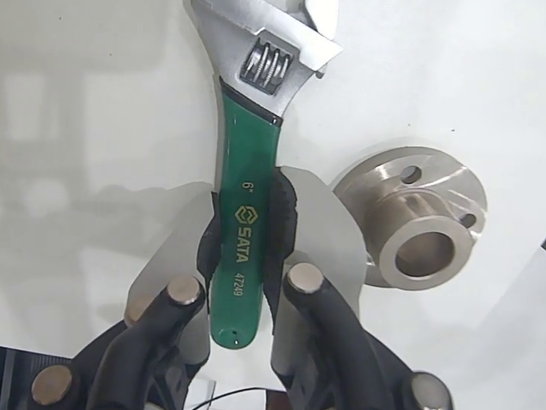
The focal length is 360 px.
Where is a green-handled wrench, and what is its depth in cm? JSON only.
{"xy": [264, 51], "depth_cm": 9.8}
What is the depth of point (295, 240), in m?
0.095
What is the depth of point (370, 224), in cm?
12.0
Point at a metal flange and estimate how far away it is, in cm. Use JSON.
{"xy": [416, 205], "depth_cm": 11.2}
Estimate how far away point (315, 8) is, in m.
0.096
